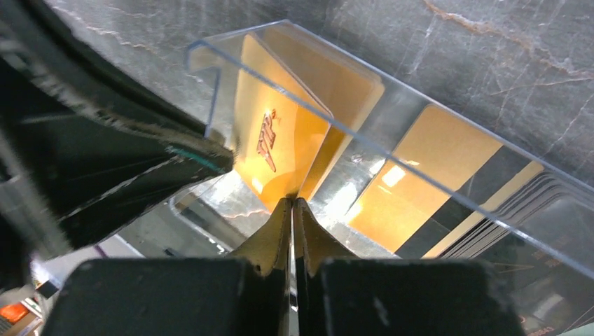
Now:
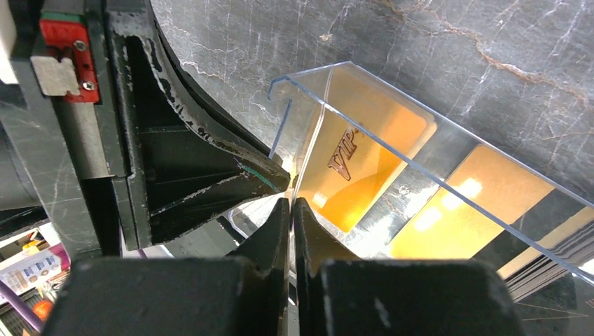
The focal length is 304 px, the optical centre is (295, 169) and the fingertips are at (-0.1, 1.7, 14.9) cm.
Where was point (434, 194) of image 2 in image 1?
[386, 161]
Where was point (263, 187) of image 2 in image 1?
[204, 170]
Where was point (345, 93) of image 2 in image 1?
[283, 58]
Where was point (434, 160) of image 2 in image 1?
[384, 125]
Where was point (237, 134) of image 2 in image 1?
[161, 113]
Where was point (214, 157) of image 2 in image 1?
[133, 142]
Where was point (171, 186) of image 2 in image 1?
[86, 182]
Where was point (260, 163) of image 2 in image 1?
[194, 144]
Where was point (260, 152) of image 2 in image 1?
[194, 131]
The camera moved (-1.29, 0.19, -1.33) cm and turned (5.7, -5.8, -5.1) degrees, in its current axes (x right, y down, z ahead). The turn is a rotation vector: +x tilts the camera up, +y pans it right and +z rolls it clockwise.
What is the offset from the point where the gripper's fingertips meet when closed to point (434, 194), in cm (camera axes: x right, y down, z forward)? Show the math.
Same point in image 1: (386, 161)
Lens distortion: small
Corrected for the turn = (386, 161) rotated by (-5.7, 5.8, 5.1) degrees = (420, 201)
Shift in x = 420 − 434 = -14 px
Pixels from centre = 420 − 295 = 125 px
Depth = (focal length × move right − pixels from centre × move ahead) ÷ shift = (304 × (-1.29) − 125 × (-1.33)) ÷ (-14) = (-392.16 − (-166.25)) ÷ (-14) = -225.91 ÷ (-14) = 16.1 cm
Right of the camera = (x − centre x) × depth ÷ focal length = (434 − 295) × 16.1 ÷ 304 = 7.4 cm
Down from the camera = (y − centre y) × depth ÷ focal length = (194 − 169) × 16.1 ÷ 304 = 1.3 cm
From the fingertips = (right, down, depth) − fingertips = (7.4, 1.3, 16.1) − (-0.1, 1.7, 14.9) = (7.5, -0.4, 1.2) cm
Between the fingers? no
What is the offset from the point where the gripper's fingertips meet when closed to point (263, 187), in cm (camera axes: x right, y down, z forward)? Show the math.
Same point in image 1: (204, 170)
Lens distortion: small
Corrected for the turn = (204, 170) rotated by (-5.7, 5.8, 5.1) degrees = (235, 193)
Shift in x = 235 − 263 = -28 px
Pixels from centre = 235 − 295 = -60 px
Depth = (focal length × move right − pixels from centre × move ahead) ÷ shift = (304 × (-1.29) − (-60) × (-1.33)) ÷ (-28) = (-392.16 − 79.8) ÷ (-28) = -471.96 ÷ (-28) = 16.9 cm
Right of the camera = (x − centre x) × depth ÷ focal length = (263 − 295) × 16.9 ÷ 304 = -1.8 cm
Down from the camera = (y − centre y) × depth ÷ focal length = (187 − 169) × 16.9 ÷ 304 = 1.0 cm
From the fingertips = (right, down, depth) − fingertips = (-1.8, 1.0, 16.9) − (-0.1, 1.7, 14.9) = (-1.7, -0.7, 2.0) cm
Between the fingers? no
